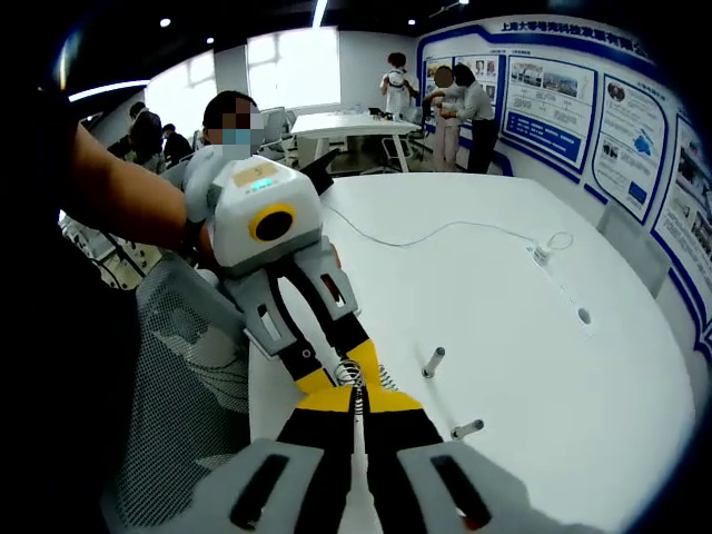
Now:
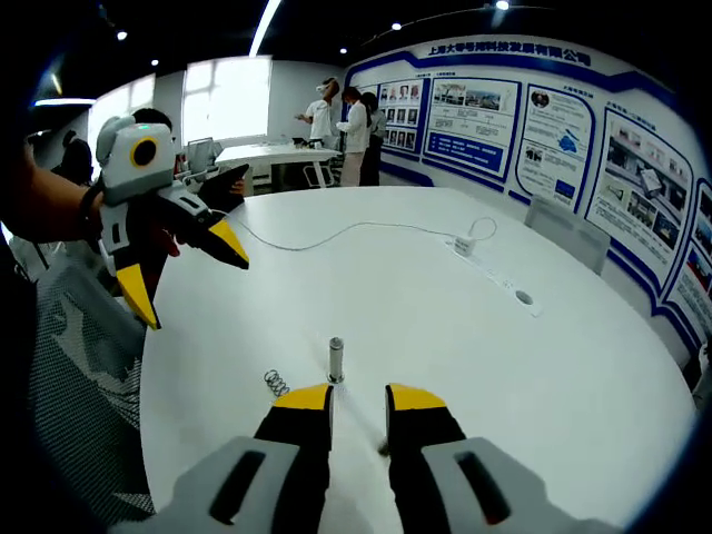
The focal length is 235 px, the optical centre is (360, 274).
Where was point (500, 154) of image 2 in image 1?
[577, 143]
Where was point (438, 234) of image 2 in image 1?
[521, 237]
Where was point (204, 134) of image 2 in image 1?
[274, 103]
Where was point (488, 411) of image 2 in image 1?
[532, 417]
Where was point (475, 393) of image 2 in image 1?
[526, 400]
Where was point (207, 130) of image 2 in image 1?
[277, 99]
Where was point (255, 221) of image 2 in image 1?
[347, 207]
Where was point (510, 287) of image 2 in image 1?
[574, 304]
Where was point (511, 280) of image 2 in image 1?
[576, 297]
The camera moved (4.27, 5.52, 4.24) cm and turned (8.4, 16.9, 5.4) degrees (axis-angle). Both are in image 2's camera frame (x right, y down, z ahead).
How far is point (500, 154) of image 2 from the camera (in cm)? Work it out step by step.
In image 1: (577, 143)
Lens distortion: too large to triangulate
Estimated depth ≈ 173.7 cm
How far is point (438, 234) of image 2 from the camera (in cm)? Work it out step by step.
In image 1: (521, 237)
Lens distortion: too large to triangulate
Estimated depth ≈ 55.0 cm
